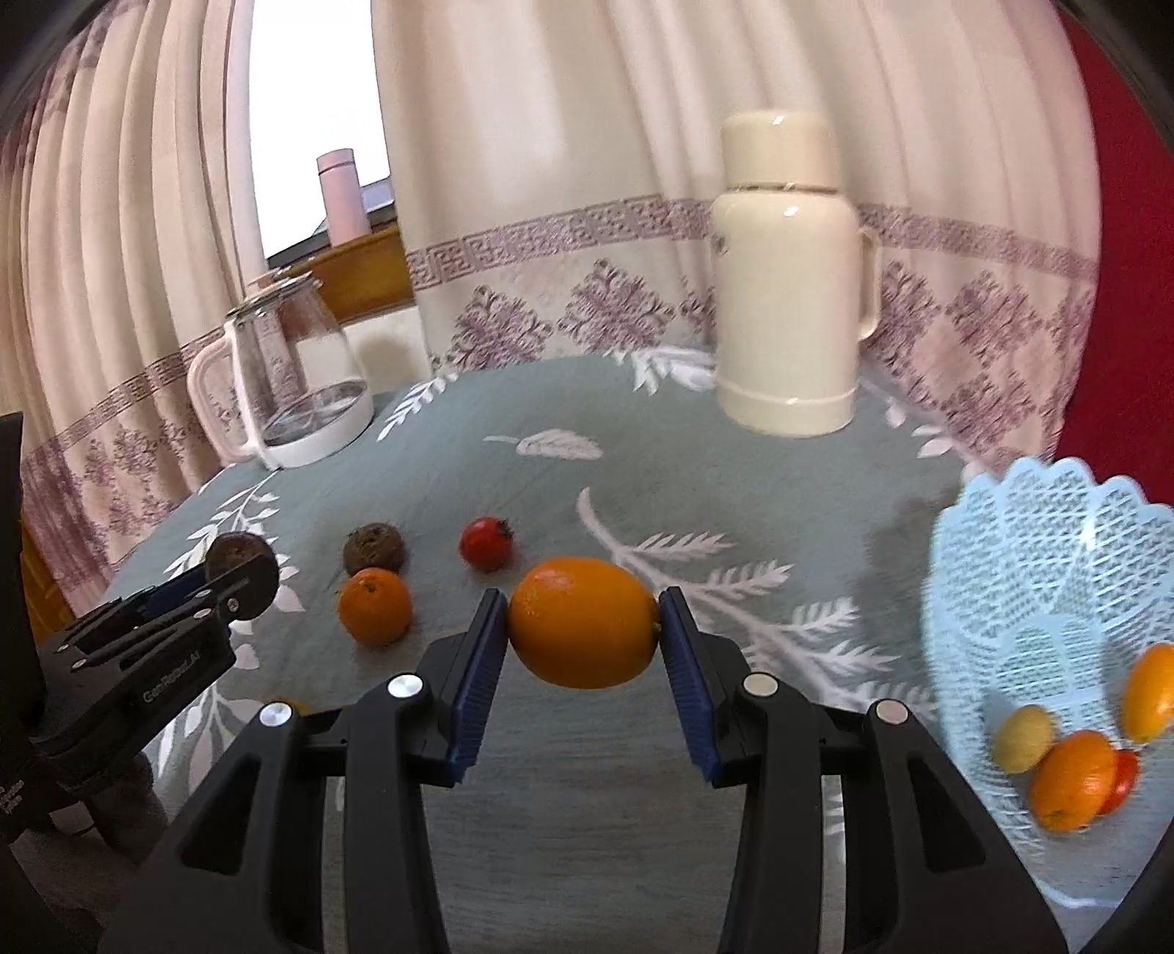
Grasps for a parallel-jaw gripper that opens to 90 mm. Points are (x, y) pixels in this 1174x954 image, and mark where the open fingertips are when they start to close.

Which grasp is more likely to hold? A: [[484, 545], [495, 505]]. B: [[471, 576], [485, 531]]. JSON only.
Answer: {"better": "B", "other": "finger_hits_object"}

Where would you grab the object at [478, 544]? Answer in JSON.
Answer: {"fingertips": [[442, 571], [537, 534]]}

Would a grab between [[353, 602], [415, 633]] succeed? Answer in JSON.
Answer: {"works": true}

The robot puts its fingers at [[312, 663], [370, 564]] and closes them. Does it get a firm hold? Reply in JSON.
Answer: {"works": false, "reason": "slips"}

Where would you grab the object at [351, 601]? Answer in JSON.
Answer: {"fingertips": [[335, 647], [428, 585]]}

